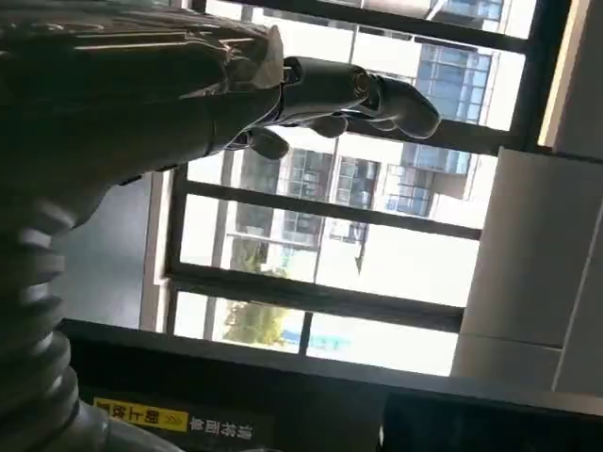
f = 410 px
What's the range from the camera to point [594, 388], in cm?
It's 166.4 cm away.
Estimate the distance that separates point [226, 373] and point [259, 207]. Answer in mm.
approx 1798 mm
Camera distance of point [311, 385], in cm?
Somewhere near 37.1 cm.
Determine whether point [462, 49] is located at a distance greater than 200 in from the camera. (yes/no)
No
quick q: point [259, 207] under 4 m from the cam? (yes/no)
Yes
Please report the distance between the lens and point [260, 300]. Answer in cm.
Somewhere near 215.8 cm.
